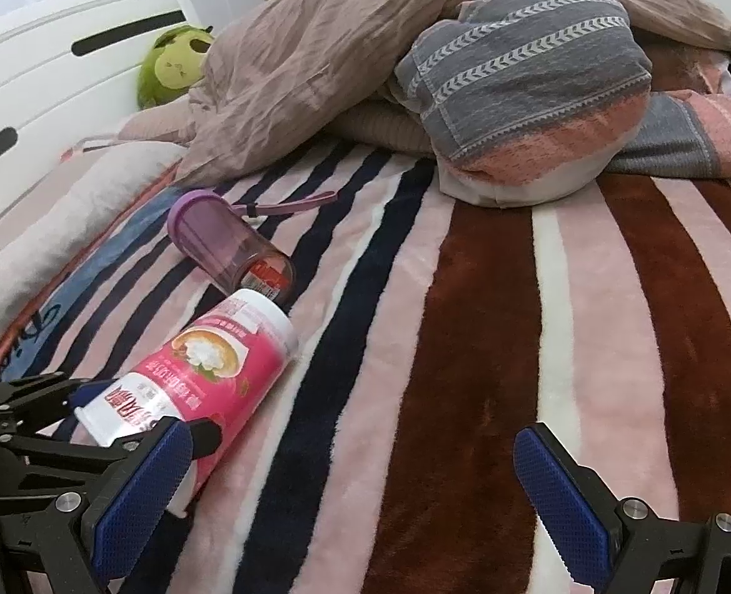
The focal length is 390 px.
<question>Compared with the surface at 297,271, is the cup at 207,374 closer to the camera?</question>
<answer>yep</answer>
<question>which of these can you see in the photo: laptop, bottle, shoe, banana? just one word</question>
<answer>bottle</answer>
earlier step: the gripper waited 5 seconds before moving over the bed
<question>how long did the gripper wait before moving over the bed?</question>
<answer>it waited 5 seconds.</answer>
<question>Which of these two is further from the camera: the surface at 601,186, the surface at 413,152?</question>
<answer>the surface at 413,152</answer>
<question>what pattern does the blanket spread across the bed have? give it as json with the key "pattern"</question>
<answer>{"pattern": "stripes"}</answer>
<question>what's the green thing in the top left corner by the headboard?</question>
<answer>a green plush toy</answer>
